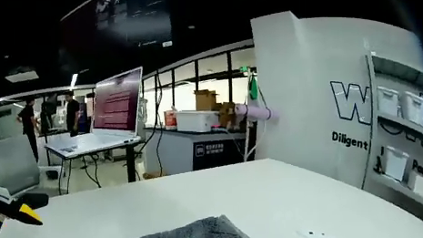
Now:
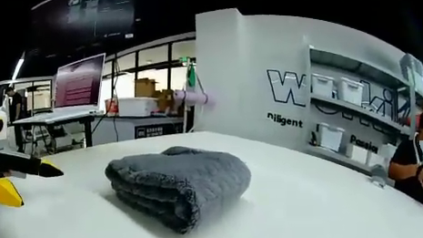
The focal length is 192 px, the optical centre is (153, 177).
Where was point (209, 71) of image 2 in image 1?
[271, 83]
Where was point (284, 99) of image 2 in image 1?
[349, 116]
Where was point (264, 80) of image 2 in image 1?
[328, 93]
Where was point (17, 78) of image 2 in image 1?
[76, 85]
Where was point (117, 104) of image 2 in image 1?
[176, 117]
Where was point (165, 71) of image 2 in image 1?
[226, 82]
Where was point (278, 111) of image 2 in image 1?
[343, 130]
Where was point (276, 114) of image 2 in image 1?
[341, 133]
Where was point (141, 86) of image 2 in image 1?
[201, 98]
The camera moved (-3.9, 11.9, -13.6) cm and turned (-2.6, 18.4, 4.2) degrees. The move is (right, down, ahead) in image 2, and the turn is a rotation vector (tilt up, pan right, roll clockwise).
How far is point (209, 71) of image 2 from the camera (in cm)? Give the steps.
In image 1: (271, 83)
Lens distortion: too large to triangulate
Estimated depth: about 240.2 cm
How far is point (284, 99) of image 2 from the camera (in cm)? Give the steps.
In image 1: (349, 116)
Lens distortion: too large to triangulate
Estimated depth: about 196.3 cm
